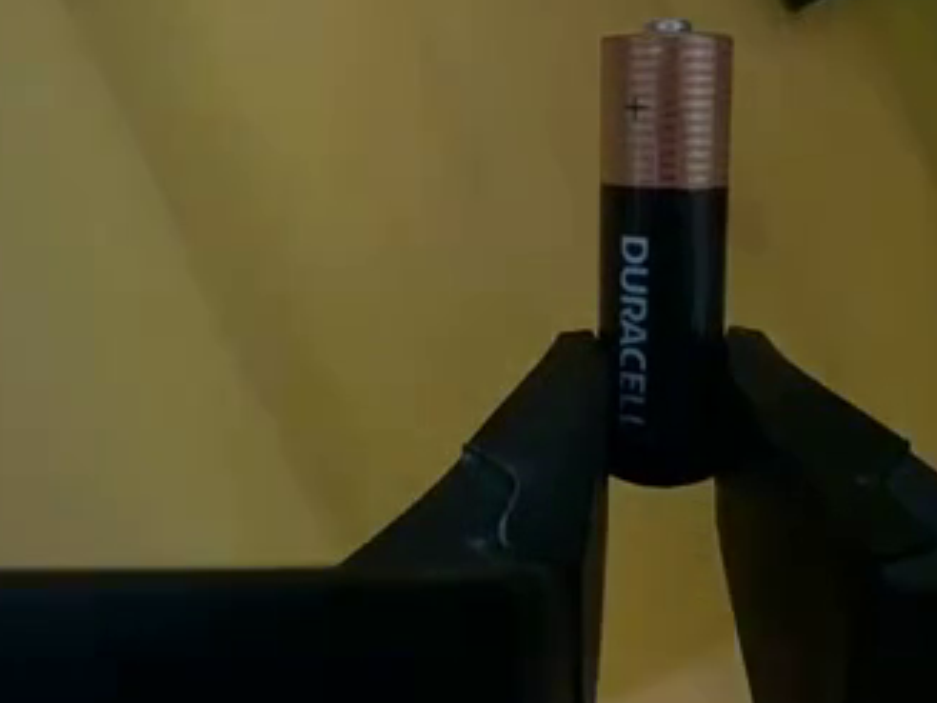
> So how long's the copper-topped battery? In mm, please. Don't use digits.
Forty-six millimetres.
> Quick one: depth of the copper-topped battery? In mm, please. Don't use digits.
Ninety-one millimetres.
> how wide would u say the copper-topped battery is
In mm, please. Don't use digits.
Twelve millimetres.
